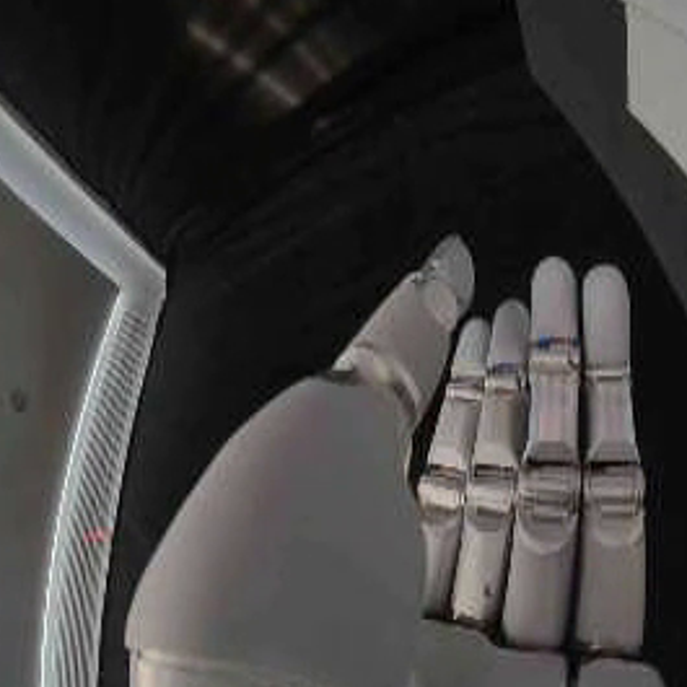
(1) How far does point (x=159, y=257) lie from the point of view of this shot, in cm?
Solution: 164.3 centimetres
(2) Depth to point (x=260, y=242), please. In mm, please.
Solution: 1198 millimetres
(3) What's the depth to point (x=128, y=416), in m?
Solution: 1.281 metres
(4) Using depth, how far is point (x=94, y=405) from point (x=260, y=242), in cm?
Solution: 82.3 centimetres
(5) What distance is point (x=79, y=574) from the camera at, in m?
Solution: 0.944 metres
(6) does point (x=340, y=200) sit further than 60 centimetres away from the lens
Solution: Yes
